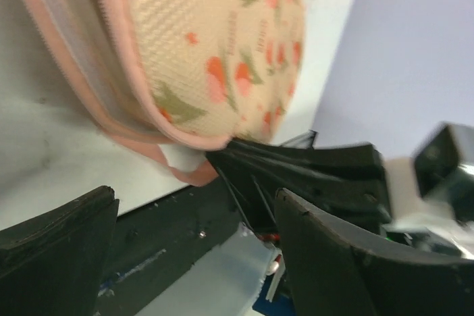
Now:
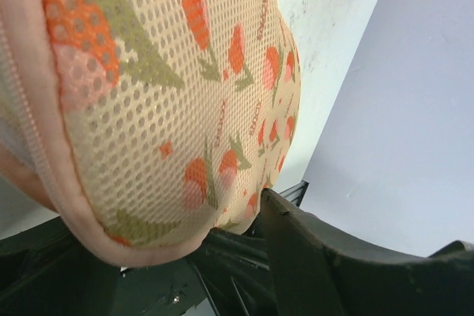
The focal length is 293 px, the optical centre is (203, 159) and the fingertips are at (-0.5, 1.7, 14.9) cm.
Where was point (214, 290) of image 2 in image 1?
[239, 195]
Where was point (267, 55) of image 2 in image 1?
out of view
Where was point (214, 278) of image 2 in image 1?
[237, 183]
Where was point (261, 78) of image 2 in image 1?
out of view
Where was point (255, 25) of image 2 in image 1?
out of view
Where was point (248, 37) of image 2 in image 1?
out of view
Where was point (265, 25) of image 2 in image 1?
out of view
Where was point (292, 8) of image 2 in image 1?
out of view
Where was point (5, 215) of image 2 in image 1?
[60, 134]
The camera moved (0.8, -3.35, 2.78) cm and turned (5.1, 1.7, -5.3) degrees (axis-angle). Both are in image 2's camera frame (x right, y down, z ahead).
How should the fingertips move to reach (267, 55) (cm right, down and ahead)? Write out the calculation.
Match in image 1: out of view, so can't triangulate
Estimated depth ≈ 17.3 cm
Right of the camera = (x − centre x) × depth ÷ focal length = (267 − 203) × 17.3 ÷ 293 = 3.8 cm
Down from the camera = (y − centre y) × depth ÷ focal length = (55 − 159) × 17.3 ÷ 293 = -6.1 cm
From the fingertips = (right, down, depth) − fingertips = (3.8, -6.1, 17.3) − (-0.5, 1.7, 14.9) = (4.3, -7.8, 2.4) cm
Would closing now pinch that exact spot? no
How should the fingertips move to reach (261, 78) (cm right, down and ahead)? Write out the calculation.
Match in image 1: out of view, so can't triangulate
Estimated depth ≈ 17.1 cm
Right of the camera = (x − centre x) × depth ÷ focal length = (261 − 203) × 17.1 ÷ 293 = 3.4 cm
Down from the camera = (y − centre y) × depth ÷ focal length = (78 − 159) × 17.1 ÷ 293 = -4.7 cm
From the fingertips = (right, down, depth) − fingertips = (3.4, -4.7, 17.1) − (-0.5, 1.7, 14.9) = (3.9, -6.4, 2.2) cm
Would closing now pinch that exact spot? no
